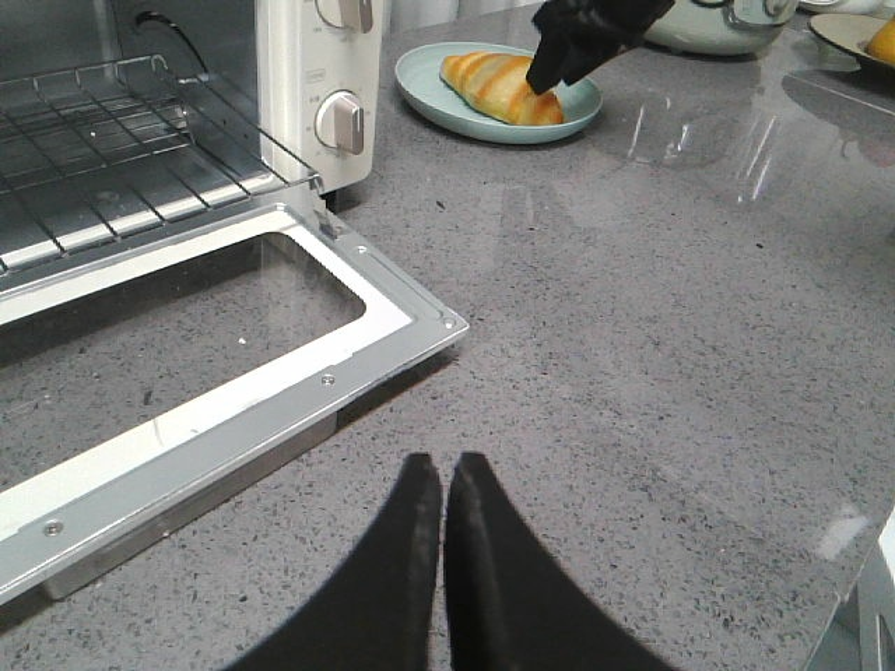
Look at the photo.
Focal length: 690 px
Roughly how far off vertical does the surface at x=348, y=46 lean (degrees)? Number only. 1
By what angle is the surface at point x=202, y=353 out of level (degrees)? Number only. 1
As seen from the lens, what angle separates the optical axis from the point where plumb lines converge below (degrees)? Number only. 48
